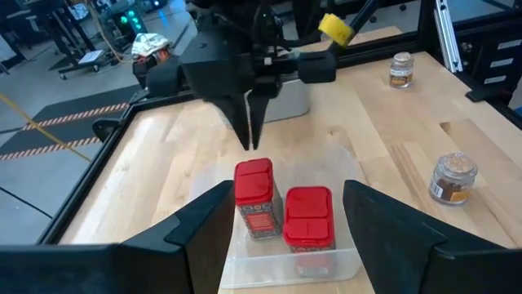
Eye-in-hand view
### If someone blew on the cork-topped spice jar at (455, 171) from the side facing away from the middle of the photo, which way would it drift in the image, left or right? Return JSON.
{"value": "left"}

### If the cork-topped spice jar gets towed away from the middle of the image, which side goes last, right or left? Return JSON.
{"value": "left"}

